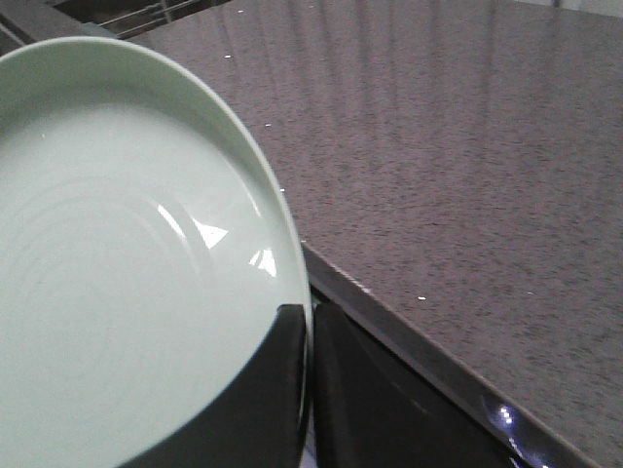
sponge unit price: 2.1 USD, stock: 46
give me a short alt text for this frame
White plate by a speckled countertop
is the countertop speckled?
Yes, it's speckled.
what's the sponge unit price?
The sponge unit price is 2.1 USD.
Can you estimate how far the surface at <346, 205> is from the surface at <543, 112>? Use meters. Tell me briefly.
Estimated: 0.255 m.
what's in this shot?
A shiny white plate, seen close up, in front of a dark speckled countertop with a cut-out edge.
Work out how far the surface at <121, 301> is from the camera's viewpoint. Use meters. Tell me briefly.
Looks like 0.143 m.
The surface at <397, 354> closer than the plate at <118, 264>? Write 1 for yes and 0 for no.
0
